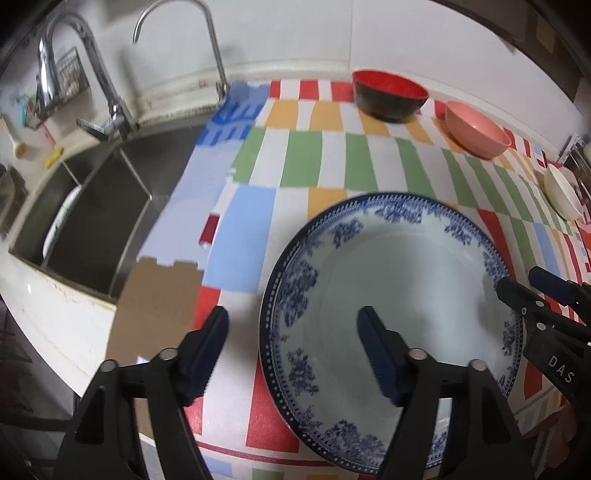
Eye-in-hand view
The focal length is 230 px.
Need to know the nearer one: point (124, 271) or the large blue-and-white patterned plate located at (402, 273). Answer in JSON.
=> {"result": "large blue-and-white patterned plate located at (402, 273)"}
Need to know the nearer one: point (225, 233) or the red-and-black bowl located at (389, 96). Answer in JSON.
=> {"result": "point (225, 233)"}
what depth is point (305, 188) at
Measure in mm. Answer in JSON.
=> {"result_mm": 203}
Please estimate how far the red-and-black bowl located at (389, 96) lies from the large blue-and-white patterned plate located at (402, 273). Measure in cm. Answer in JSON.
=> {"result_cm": 21.7}
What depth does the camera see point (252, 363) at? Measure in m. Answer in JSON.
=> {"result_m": 0.133}
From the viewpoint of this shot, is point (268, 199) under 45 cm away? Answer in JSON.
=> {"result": true}
